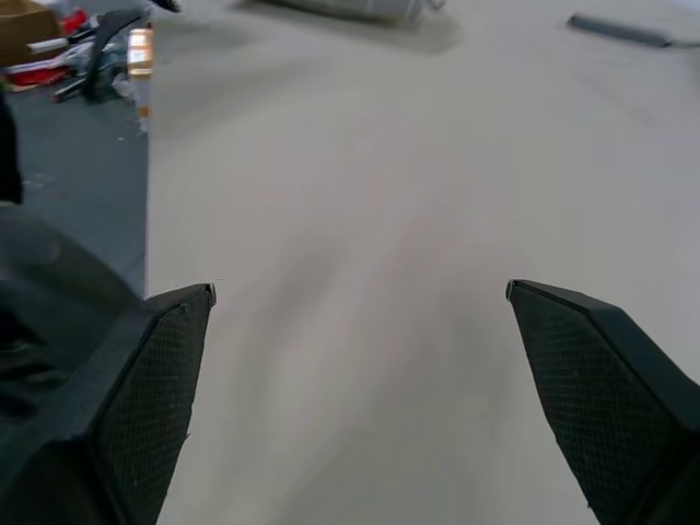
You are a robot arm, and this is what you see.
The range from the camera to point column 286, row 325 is 17.6 cm.
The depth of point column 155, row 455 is 7.0 cm.
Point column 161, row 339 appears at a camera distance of 7.3 cm.
